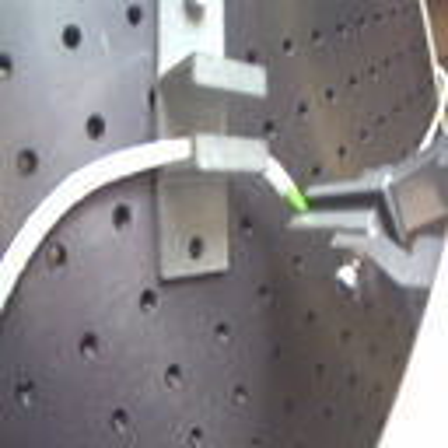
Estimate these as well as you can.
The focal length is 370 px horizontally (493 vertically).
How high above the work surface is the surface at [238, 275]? 0.0 cm.
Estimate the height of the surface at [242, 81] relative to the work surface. 2.8 cm.
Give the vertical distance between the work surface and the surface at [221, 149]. 2.8 cm.
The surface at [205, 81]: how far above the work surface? 2.8 cm.
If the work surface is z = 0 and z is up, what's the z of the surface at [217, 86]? 2.8 cm.
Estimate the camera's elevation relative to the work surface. 11.7 cm.
